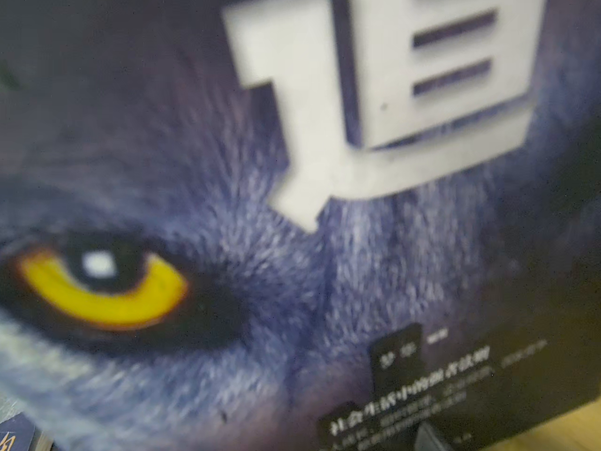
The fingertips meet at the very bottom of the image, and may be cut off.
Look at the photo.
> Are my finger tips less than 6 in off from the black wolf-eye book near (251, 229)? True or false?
True.
